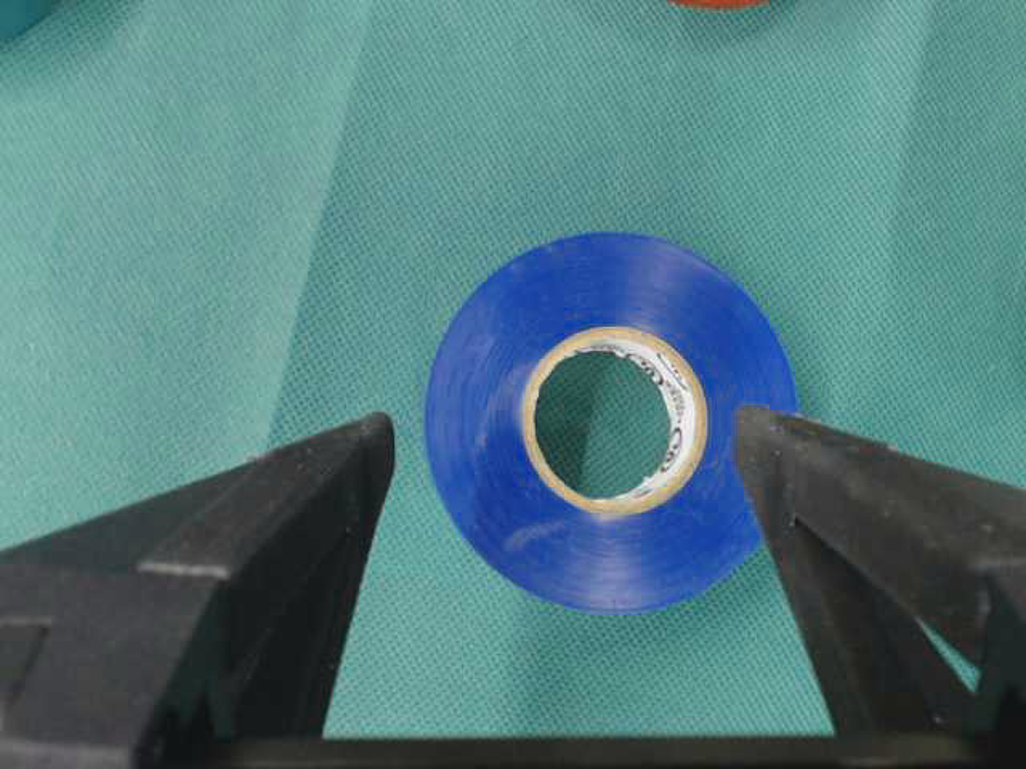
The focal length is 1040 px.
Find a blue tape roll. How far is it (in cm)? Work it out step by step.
Position in the image: (626, 295)
Edge pixels: (554, 600), (656, 240)
Span in the image = √((656 − 554)² + (600 − 240)²) = 374 px
Actual span ≈ 7.4 cm
Distance = focal length × actual span ÷ span in the image = 1040 × 7.4 ÷ 374 = 20.6 cm
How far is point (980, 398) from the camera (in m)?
0.23
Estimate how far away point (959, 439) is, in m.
0.23
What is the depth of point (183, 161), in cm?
21.7
